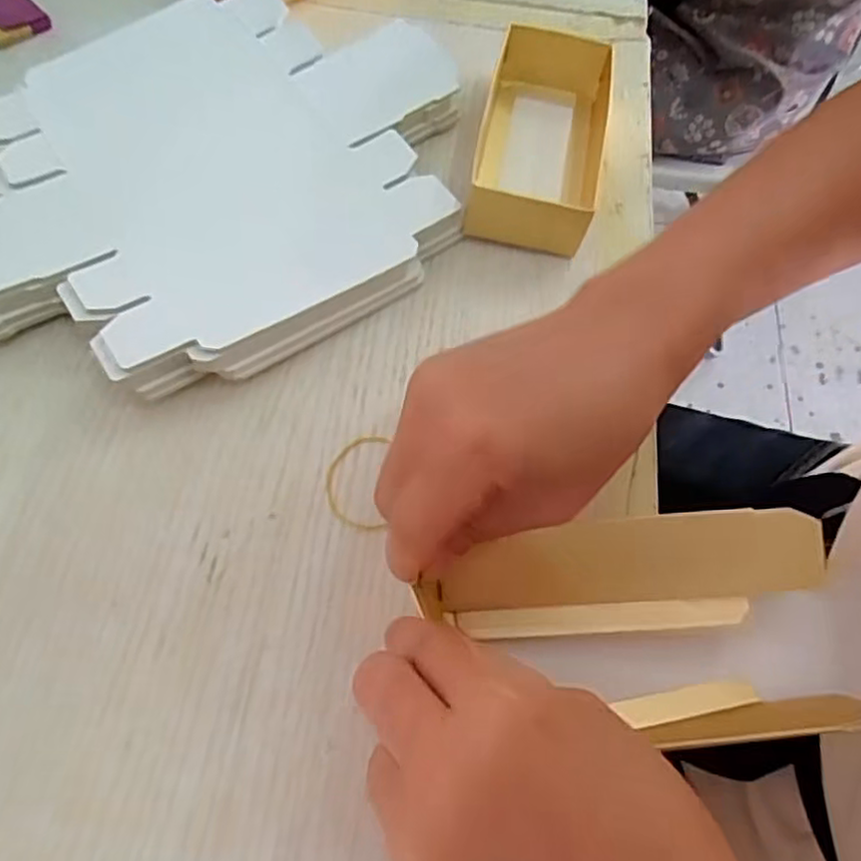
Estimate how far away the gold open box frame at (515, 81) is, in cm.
32.7
